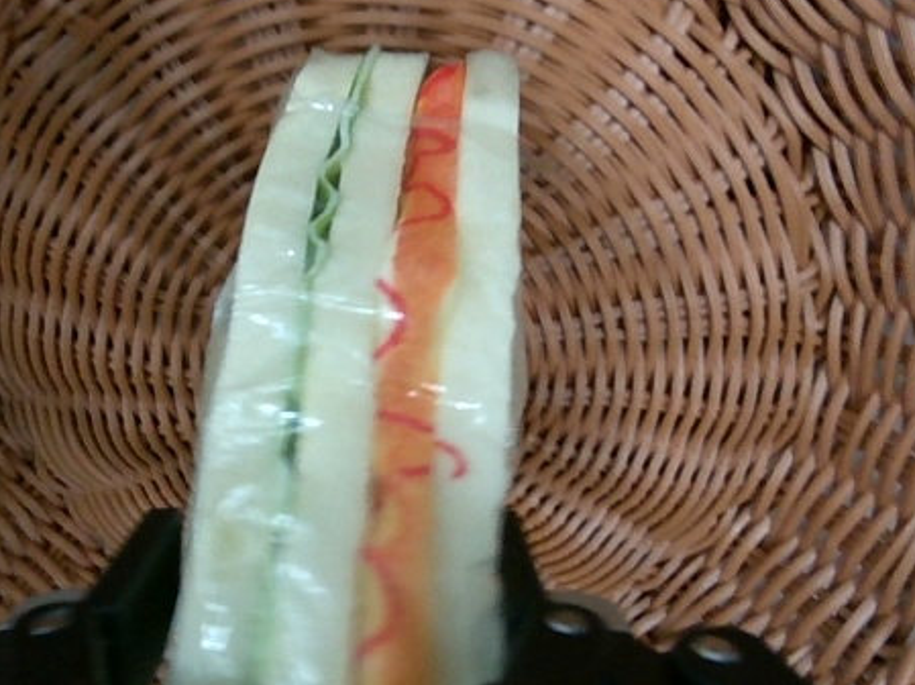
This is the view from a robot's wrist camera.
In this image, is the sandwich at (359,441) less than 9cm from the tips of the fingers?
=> Yes.
